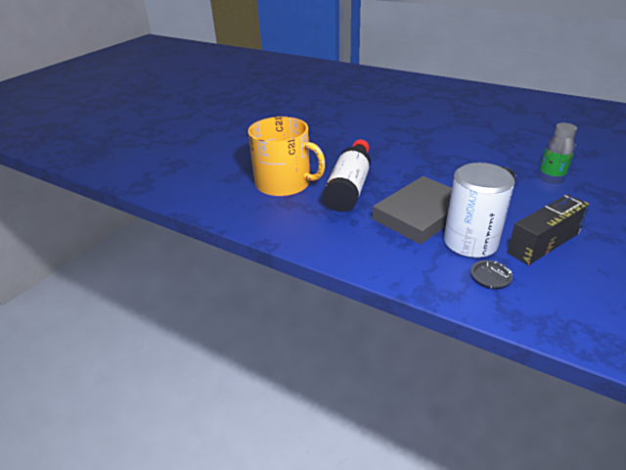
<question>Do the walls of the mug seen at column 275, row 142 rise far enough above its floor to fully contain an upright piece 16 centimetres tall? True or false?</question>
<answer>False</answer>
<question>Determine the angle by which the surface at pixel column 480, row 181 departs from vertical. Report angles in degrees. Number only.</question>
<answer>90</answer>
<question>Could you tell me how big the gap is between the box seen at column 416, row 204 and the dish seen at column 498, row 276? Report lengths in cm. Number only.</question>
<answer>8</answer>
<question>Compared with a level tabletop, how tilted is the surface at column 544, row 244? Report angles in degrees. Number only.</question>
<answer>90</answer>
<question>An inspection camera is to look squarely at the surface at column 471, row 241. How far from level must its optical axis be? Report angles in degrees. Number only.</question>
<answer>0</answer>
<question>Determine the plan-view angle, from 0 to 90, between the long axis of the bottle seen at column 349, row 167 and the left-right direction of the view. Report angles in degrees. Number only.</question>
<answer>75</answer>
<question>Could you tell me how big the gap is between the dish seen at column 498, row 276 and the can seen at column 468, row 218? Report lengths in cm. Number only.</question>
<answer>1</answer>
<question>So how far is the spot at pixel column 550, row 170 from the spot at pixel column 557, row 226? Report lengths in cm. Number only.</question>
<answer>20</answer>
